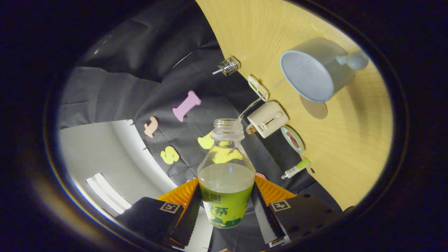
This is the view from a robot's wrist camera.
Need to know the nearer one: the spot at (x=322, y=138) or the spot at (x=286, y=163).
=> the spot at (x=322, y=138)
The spot at (x=146, y=119) — depth? A rough figure will do.
=> 106 cm
So is the spot at (x=231, y=146) further from the camera than 30 cm, would you say? Answer yes or no.
=> no
